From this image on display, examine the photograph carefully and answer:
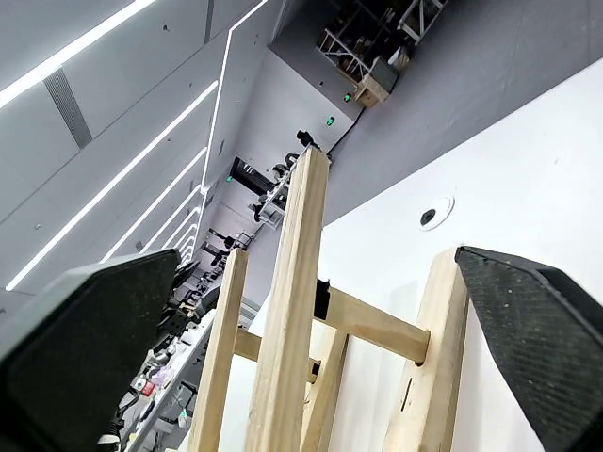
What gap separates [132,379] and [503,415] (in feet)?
0.696

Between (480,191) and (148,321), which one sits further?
(480,191)

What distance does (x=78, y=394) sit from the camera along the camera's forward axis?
0.054 metres

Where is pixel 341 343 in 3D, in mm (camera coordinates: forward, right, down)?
(383, 41, 137)

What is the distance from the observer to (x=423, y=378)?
22.0cm

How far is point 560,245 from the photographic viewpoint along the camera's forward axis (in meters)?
0.216

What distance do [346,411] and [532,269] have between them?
30.1 cm

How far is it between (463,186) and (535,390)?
34.8 centimetres

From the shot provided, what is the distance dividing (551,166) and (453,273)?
13.2cm

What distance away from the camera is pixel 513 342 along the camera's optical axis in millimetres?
70

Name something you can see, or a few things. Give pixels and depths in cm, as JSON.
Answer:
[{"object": "crossbar", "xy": [377, 325], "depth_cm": 21.4}]

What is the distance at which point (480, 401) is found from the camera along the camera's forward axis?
19.5 centimetres

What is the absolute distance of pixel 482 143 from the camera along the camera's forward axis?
37.7 cm

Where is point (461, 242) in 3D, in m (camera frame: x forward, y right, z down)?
(0.310, 0.162, 0.002)

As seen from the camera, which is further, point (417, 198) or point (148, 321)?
point (417, 198)

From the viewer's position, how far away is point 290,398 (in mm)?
97

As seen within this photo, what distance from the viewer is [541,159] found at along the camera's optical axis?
0.278 meters

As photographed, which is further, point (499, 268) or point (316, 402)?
point (316, 402)
